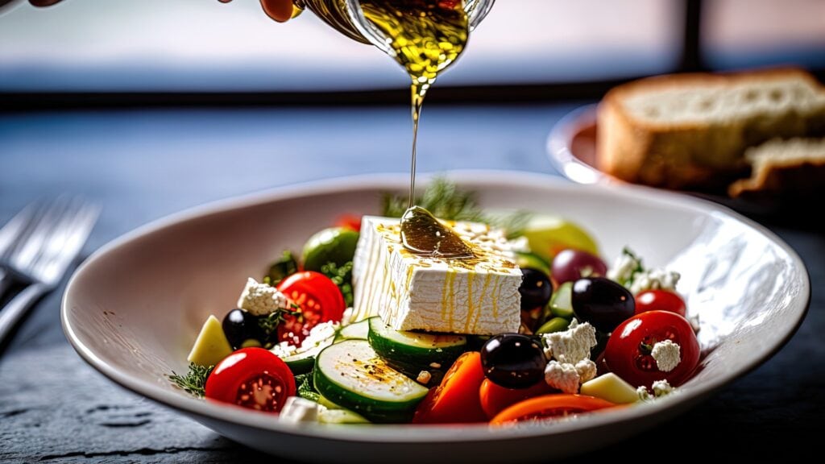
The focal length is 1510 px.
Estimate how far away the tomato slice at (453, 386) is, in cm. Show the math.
Edges: (413, 418), (486, 418)
True size ~ 2.5 cm
Apparent size = 486 - 413 = 73 px
Depth = focal length * true size / apparent size = 1510 * 2.5 / 73 = 51.7 cm
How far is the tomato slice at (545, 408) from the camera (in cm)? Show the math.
Edges: (489, 421), (616, 405)
True size ~ 4.1 cm
Apparent size = sqrt((616 - 489)**2 + (421 - 405)**2) = 128 px
Depth = focal length * true size / apparent size = 1510 * 4.1 / 128 = 48.4 cm
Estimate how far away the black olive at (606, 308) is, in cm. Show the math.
Edges: (571, 305), (635, 305)
True size ~ 2.3 cm
Apparent size = 635 - 571 = 64 px
Depth = focal length * true size / apparent size = 1510 * 2.3 / 64 = 54.3 cm
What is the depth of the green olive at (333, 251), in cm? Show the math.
Edges: (301, 253), (358, 240)
True size ~ 2.4 cm
Apparent size = sqrt((358 - 301)**2 + (253 - 240)**2) = 58 px
Depth = focal length * true size / apparent size = 1510 * 2.4 / 58 = 62.5 cm
